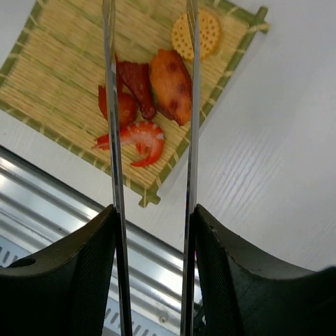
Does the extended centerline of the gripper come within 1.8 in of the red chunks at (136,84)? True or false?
true
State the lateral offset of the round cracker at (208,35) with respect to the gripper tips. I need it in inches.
My estimate is 2.0 in right.
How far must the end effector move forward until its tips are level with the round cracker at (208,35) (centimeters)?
18.5 cm or so.
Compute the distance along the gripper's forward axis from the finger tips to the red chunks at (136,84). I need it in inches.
That'd be 6.3 in.
